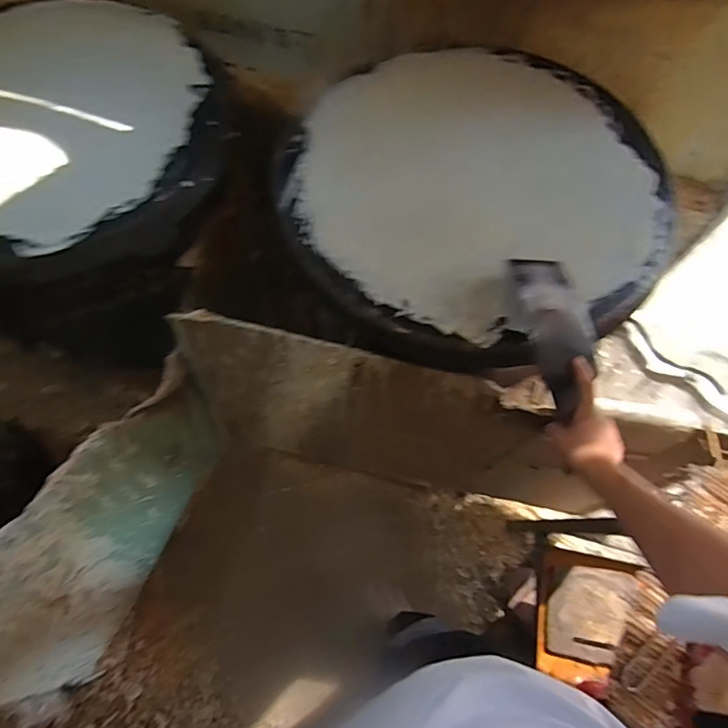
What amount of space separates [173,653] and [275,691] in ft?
0.856

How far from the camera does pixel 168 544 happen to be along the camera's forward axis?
3.838 feet

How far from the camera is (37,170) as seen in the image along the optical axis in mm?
710

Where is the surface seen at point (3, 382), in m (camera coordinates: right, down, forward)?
(-0.872, 0.047, 1.080)

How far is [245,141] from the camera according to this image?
109.4 cm

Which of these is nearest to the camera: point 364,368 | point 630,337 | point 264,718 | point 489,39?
point 364,368

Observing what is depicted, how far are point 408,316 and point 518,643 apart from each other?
2.860 ft

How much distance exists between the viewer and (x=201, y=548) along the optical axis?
45.97 inches

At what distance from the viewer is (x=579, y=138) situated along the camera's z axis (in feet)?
2.558

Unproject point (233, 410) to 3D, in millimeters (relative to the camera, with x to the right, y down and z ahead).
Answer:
(-304, 111, 1067)

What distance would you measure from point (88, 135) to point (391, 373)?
612mm

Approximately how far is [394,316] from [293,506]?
752 millimetres

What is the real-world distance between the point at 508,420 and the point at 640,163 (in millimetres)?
448

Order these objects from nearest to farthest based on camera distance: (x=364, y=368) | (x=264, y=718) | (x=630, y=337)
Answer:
(x=364, y=368) < (x=264, y=718) < (x=630, y=337)

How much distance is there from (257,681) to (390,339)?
937mm

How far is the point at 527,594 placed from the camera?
1.136 m

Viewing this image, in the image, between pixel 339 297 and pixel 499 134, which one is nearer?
pixel 339 297

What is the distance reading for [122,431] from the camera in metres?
0.815

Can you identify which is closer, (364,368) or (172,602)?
(364,368)

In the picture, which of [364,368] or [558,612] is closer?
[364,368]

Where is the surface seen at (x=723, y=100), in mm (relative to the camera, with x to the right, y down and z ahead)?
(679, -496, 973)

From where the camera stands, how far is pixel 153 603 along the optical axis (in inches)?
43.08

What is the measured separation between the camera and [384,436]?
1056 mm
